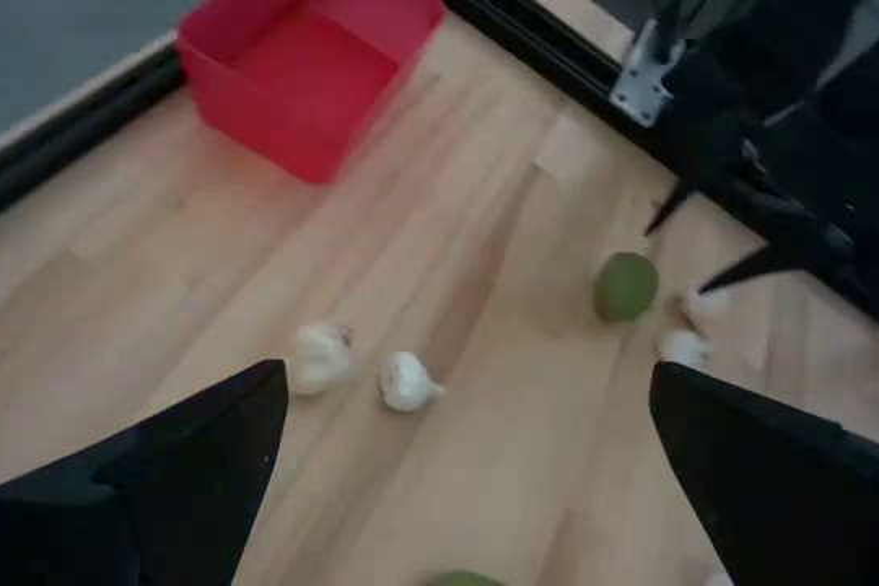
1. how far away is the garlic bulb @ [411, 389] from the camera in this shot
approximately 0.314 metres
2. how far away is the white bulb @ [684, 349] from the camera in this shot
approximately 0.419 metres
3. how far away is the green fruit @ [627, 279] from the camera in this shot
approximately 0.405 metres
